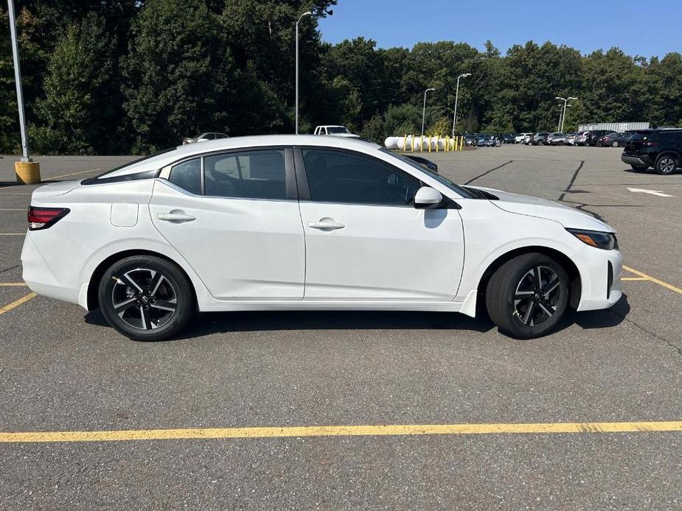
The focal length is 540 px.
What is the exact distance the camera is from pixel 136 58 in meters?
38.5

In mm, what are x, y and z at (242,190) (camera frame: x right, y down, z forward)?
(-764, -505, 4141)

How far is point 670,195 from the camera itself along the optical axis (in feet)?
44.8

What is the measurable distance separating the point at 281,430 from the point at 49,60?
43.0m

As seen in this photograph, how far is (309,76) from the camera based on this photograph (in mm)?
51312

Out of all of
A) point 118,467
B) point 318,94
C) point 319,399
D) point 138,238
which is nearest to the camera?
point 118,467

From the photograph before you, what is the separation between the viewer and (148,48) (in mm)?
37969

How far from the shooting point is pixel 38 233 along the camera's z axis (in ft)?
13.6

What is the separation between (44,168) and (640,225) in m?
22.0

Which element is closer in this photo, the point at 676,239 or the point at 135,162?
the point at 135,162

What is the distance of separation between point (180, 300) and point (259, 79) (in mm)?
45744

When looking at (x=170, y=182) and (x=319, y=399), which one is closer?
(x=319, y=399)

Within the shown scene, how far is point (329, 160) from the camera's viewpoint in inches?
165

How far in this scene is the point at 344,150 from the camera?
4188mm

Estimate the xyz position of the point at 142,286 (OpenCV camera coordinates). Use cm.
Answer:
(-154, 24, 416)

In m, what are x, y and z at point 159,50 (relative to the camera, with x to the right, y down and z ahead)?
(-12.92, -14.62, 38.12)

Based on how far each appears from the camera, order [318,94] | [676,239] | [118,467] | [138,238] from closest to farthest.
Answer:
[118,467]
[138,238]
[676,239]
[318,94]

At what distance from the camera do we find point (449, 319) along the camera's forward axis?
4785mm

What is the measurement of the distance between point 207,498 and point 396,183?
262 centimetres

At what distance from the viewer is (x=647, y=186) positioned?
51.4ft

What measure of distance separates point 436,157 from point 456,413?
29.7 m

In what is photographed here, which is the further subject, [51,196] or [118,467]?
[51,196]

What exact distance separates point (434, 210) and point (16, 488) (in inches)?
122
